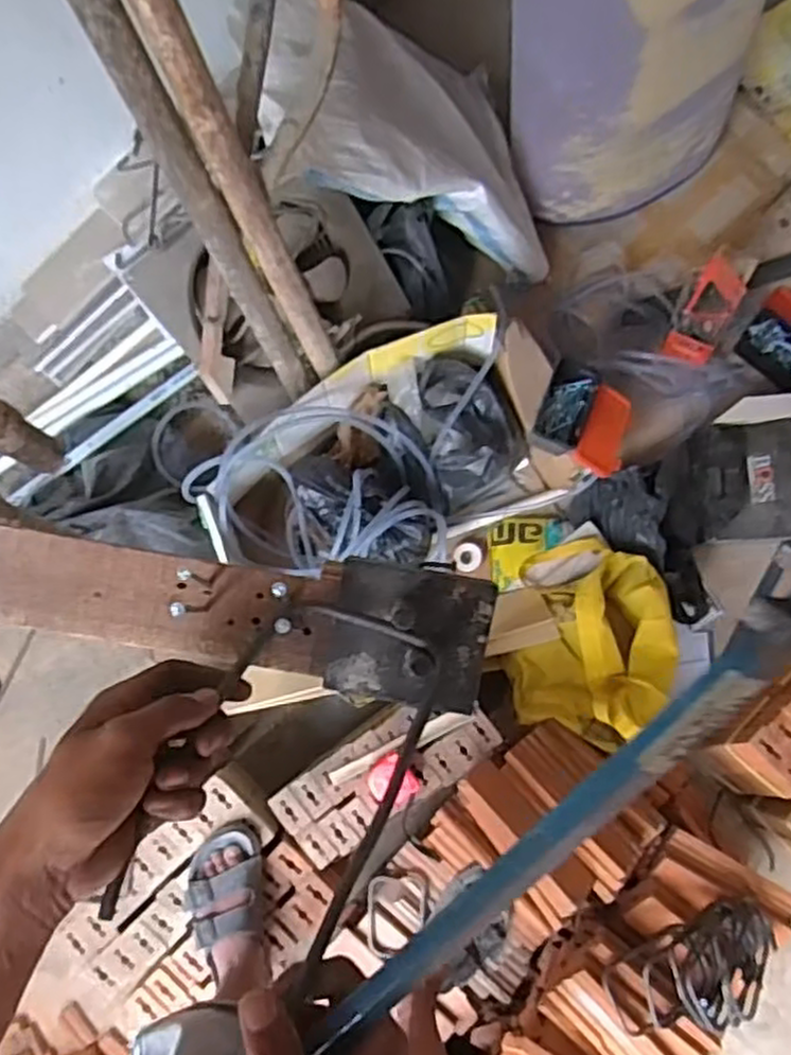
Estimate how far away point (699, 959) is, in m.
1.040
